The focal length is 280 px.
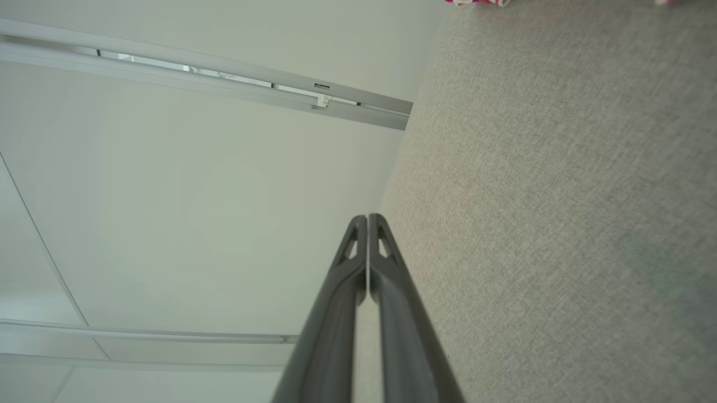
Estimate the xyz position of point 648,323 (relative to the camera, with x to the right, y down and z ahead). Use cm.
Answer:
(11.5, 4.9, 10.4)

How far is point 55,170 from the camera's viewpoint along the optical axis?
646 millimetres

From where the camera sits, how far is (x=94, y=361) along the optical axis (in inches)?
38.07

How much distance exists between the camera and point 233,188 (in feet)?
2.469

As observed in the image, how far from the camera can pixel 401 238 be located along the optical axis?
335 mm

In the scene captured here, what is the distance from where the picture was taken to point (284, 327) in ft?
3.667

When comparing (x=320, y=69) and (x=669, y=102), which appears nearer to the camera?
(x=669, y=102)

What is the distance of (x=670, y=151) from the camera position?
0.103m

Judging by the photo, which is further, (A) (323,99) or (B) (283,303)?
(B) (283,303)

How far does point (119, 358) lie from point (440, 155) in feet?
4.978

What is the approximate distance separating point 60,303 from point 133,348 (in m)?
0.316

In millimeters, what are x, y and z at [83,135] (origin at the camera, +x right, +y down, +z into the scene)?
(-640, -151, 615)

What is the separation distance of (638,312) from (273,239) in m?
0.852

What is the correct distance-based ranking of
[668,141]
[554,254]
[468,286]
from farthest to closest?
[468,286] > [554,254] > [668,141]

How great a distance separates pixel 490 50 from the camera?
8.66 inches

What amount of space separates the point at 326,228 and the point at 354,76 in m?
0.449

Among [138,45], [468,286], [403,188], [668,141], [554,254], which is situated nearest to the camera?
[668,141]

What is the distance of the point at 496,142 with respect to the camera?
0.651 feet

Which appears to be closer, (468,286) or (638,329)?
(638,329)

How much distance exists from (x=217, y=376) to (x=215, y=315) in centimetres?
24.7

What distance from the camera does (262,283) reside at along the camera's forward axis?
96.6 cm

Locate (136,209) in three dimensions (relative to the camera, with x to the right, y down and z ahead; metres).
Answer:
(-0.606, 0.024, 0.737)

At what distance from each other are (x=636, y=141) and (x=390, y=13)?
1.952 ft
